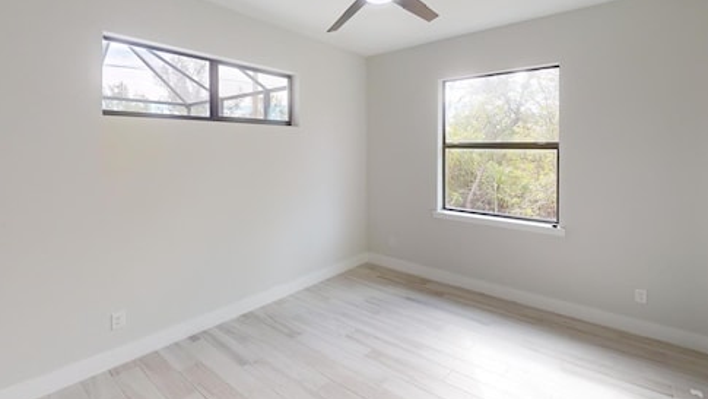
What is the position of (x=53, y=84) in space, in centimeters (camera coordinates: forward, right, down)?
(219, -182, -71)

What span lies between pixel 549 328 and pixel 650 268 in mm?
896

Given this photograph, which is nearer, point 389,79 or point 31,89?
point 31,89

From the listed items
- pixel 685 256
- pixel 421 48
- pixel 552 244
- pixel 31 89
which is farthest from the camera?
pixel 421 48

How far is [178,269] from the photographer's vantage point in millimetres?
2894

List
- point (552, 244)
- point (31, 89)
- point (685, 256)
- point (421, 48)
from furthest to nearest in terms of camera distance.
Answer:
point (421, 48) → point (552, 244) → point (685, 256) → point (31, 89)

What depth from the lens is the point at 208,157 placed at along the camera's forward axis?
2994 millimetres

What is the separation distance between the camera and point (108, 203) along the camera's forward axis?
2.47m

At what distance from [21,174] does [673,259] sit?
4.40 metres

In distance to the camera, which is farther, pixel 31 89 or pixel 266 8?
pixel 266 8

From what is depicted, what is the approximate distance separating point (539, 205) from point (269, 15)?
3.07 m

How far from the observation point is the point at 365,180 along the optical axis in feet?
15.3

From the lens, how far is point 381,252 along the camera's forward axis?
15.1 ft

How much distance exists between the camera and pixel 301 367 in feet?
8.19

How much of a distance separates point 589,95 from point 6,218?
163 inches

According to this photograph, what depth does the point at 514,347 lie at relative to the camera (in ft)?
8.75

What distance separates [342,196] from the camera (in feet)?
14.3

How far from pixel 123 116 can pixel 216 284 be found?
152 cm

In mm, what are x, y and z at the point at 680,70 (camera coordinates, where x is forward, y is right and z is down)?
(2419, 2385, -938)

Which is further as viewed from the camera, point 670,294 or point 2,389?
point 670,294

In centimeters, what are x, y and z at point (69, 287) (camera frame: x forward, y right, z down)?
(235, -179, 54)

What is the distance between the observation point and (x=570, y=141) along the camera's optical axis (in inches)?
118

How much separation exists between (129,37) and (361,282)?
3059 millimetres
